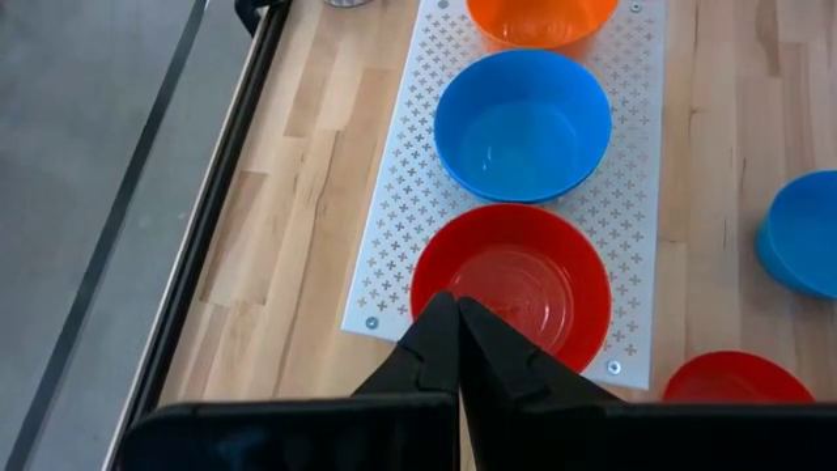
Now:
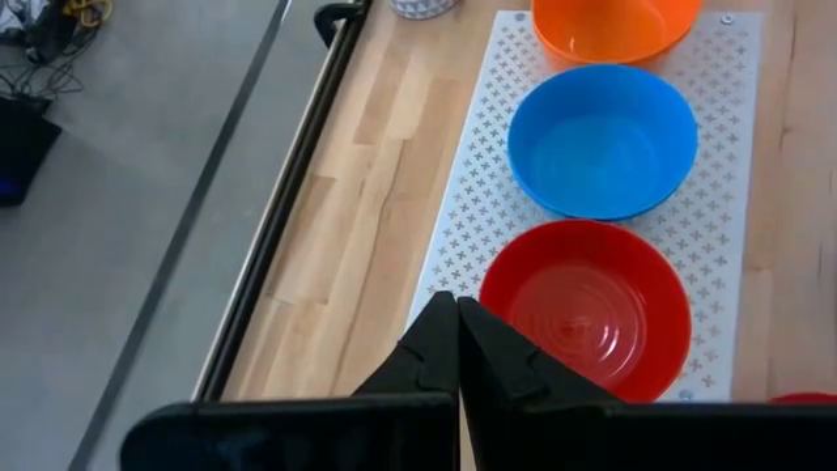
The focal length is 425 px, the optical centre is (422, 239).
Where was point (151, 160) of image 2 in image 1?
[64, 162]
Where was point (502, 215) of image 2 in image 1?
[434, 203]
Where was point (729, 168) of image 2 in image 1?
[642, 148]
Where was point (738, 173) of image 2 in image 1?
[650, 153]
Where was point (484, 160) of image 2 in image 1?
[414, 149]
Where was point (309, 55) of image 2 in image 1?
[234, 45]
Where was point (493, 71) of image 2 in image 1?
[420, 59]
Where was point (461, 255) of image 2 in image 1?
[394, 246]
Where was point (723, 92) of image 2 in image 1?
[634, 76]
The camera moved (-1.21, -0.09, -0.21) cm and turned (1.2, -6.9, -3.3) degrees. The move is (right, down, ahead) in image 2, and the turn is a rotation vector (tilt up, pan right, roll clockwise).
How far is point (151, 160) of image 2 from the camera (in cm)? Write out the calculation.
Same point in image 1: (64, 162)
Lens distortion: small
Corrected for the turn = (64, 162) rotated by (-1.2, 6.9, 3.3) degrees = (149, 160)
Disparity in x = 149 - 151 = -2 px, too small to triangulate
Estimated depth ≈ 193.6 cm
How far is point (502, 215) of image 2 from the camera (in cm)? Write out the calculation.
Same point in image 1: (434, 203)
Lens distortion: small
Corrected for the turn = (434, 203) rotated by (-1.2, 6.9, 3.3) degrees = (487, 214)
Disparity in x = 487 - 502 = -15 px
Pixels from centre = 487 - 422 = 65 px
Depth = (focal length * move right - pixels from centre * move ahead) / disparity = (425 * (-1.21) - 65 * (-0.21)) / (-15) = (-514.25 - (-13.65)) / (-15) = -500.6 / (-15) = 33.4 cm
